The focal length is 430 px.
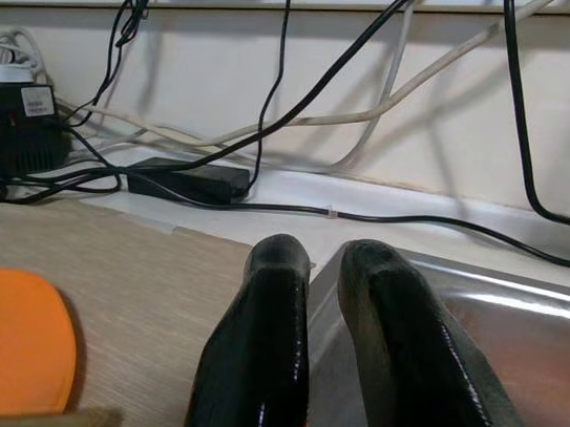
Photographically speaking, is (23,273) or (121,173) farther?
(121,173)

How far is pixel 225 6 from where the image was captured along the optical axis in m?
0.43

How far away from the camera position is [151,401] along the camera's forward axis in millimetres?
207

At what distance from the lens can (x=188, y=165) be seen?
46.0 centimetres

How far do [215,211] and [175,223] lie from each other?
50 millimetres

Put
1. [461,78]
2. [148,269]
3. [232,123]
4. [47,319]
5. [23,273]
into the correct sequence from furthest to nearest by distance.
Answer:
1. [232,123]
2. [461,78]
3. [148,269]
4. [23,273]
5. [47,319]

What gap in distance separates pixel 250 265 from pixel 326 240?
308 millimetres

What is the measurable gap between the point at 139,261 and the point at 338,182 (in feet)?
0.73

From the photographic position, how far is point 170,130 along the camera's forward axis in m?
0.51

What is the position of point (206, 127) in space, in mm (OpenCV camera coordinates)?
(-96, -105, 512)

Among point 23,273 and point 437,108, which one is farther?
point 437,108

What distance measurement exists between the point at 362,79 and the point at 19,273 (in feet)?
1.11

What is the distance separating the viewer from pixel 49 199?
1.477 ft

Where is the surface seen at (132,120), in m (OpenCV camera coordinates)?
(-0.186, -0.114, 0.512)

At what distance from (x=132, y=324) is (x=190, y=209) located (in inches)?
7.93

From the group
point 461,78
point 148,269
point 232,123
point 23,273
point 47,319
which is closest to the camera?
point 47,319

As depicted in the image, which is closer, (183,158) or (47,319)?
(47,319)

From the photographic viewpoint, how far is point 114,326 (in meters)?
0.26

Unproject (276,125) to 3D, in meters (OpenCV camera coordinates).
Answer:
(-0.008, -0.082, 0.388)

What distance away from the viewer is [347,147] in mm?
445

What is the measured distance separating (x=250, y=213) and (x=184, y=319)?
0.630 feet

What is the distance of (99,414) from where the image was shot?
0.648 ft

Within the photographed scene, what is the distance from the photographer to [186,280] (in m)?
0.31
